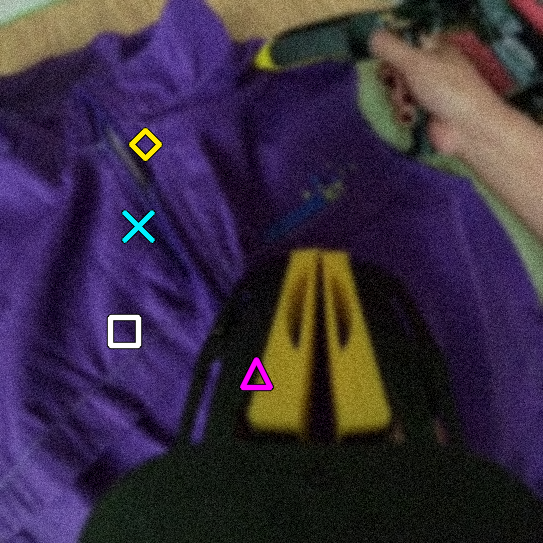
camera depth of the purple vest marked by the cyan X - 7.1 inches.
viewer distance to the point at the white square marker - 6.4 inches.
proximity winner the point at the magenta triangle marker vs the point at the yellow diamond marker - The point at the magenta triangle marker.
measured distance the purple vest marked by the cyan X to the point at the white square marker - 2.7 inches.
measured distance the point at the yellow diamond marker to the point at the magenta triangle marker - 7.7 inches.
